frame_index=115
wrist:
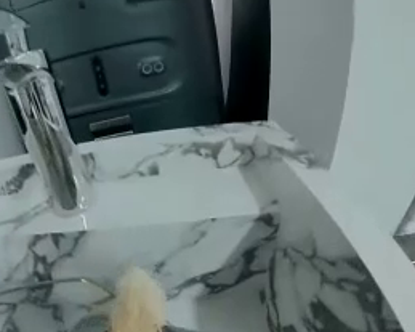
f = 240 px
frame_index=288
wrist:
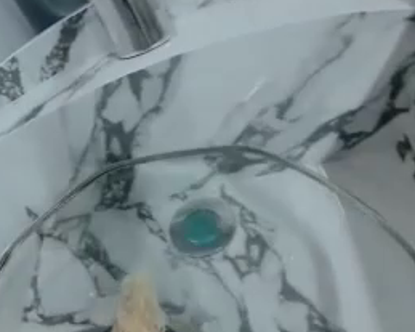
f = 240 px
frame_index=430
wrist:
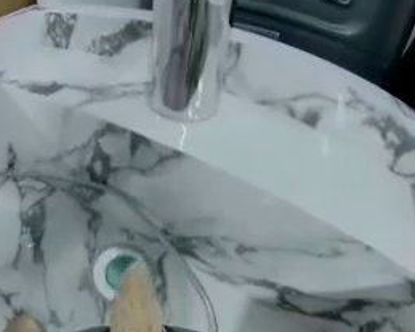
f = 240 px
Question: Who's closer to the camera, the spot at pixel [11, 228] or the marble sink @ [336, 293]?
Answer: The marble sink @ [336, 293]

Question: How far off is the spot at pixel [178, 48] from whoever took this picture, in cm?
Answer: 13.0cm

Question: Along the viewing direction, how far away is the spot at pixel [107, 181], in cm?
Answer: 19.0cm

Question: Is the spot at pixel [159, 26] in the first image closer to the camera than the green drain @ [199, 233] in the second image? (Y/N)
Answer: N

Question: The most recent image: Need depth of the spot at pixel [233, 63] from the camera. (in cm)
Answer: 17.6cm

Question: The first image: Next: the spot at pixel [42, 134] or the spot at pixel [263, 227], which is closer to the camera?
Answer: The spot at pixel [42, 134]

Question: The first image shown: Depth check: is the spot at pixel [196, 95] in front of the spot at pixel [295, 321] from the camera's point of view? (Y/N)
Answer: N

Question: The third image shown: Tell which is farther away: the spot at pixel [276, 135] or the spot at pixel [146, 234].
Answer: The spot at pixel [146, 234]

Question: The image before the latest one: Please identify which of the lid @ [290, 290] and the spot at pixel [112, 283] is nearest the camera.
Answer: The lid @ [290, 290]

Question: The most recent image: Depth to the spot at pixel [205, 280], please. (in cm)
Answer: 21.2cm

